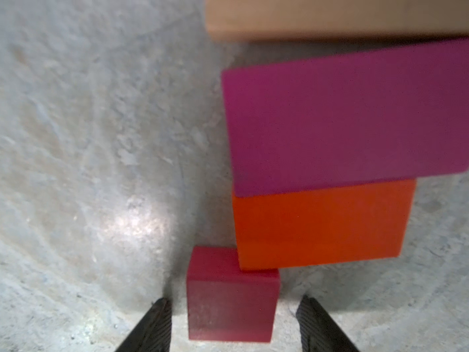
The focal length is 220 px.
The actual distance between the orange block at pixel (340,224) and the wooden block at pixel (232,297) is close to 1.6 in.
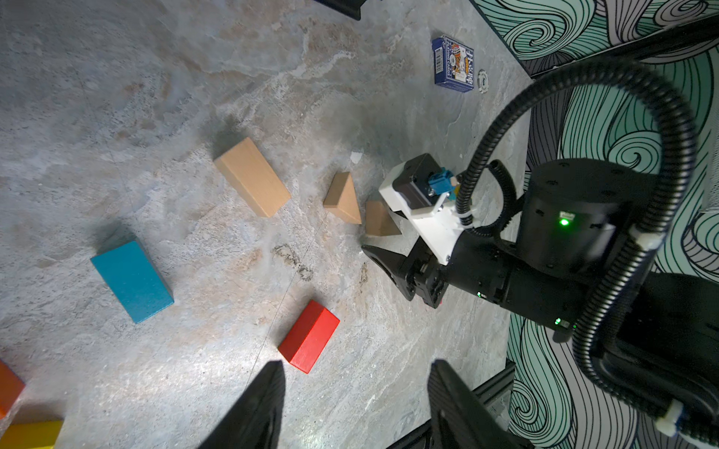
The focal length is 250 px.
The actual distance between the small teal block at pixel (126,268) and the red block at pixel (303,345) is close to 6.1 in.
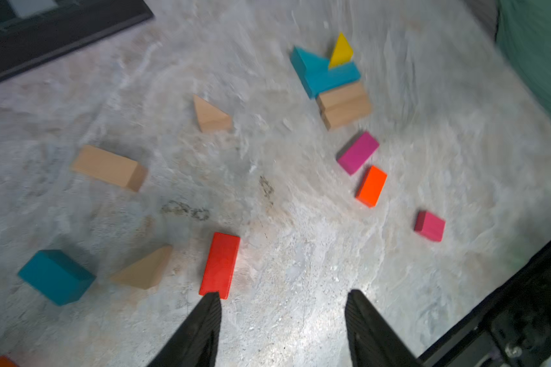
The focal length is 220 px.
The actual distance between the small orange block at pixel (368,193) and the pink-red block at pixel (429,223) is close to 3.5 in.
